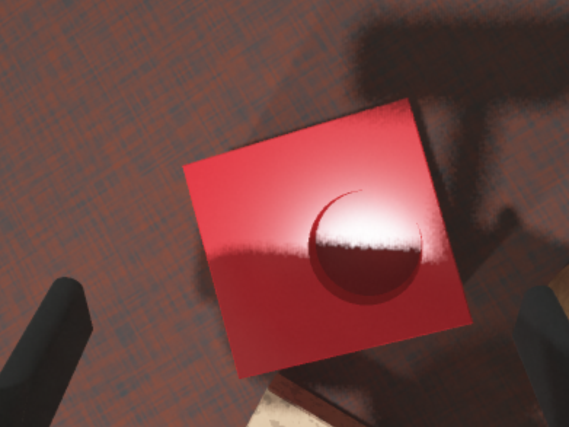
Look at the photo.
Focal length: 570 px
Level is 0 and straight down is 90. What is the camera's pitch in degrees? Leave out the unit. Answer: 78
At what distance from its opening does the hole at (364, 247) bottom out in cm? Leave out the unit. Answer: 1.7
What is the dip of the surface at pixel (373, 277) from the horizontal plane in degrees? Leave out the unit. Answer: 0
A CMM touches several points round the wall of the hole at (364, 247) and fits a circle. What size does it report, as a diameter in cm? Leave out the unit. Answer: 3.7
